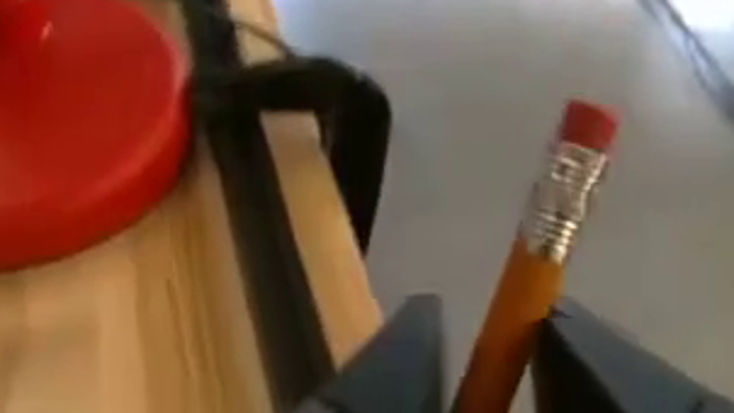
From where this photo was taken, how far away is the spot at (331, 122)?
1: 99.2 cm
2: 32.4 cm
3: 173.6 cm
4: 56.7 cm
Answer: 2: 32.4 cm
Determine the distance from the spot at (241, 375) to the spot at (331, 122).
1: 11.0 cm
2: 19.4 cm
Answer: 1: 11.0 cm
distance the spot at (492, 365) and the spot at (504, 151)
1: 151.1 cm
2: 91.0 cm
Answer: 1: 151.1 cm
